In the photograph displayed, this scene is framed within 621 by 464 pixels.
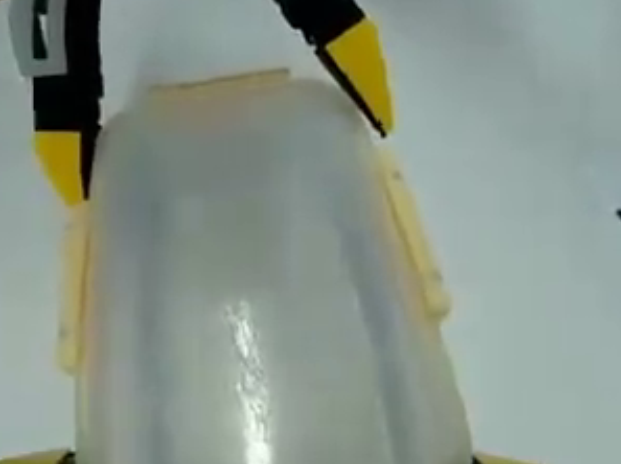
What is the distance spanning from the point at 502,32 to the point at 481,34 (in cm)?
3.1

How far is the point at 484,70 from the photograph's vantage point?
32.6 cm

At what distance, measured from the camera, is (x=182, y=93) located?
17.4 cm

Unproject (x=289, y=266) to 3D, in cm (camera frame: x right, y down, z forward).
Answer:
(-0.6, 1.0, 13.4)

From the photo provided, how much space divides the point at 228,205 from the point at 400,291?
0.062m

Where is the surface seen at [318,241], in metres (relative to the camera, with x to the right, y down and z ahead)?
(0.003, 0.003, 0.139)

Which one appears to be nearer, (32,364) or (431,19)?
(32,364)

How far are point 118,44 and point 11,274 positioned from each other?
0.230 m

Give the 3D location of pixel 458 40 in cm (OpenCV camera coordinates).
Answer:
(13.3, -16.9, 35.0)

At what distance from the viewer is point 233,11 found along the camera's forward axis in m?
0.366

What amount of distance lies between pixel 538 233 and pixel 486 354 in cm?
8.6

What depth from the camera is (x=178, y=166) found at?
0.511 feet

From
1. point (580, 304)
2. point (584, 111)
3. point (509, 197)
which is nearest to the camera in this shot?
point (580, 304)

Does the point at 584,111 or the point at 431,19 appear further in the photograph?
the point at 431,19

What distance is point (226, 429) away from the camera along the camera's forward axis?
0.106 meters

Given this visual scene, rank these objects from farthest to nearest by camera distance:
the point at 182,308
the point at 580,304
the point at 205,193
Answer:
the point at 580,304 > the point at 205,193 > the point at 182,308

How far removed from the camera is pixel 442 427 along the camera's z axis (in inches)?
4.17

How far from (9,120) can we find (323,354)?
31.7 cm

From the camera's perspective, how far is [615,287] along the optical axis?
8.46 inches

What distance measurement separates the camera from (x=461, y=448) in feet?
0.336

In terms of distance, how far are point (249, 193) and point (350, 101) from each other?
0.060 m

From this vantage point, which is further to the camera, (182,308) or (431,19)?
(431,19)

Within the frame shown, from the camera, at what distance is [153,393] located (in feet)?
0.364
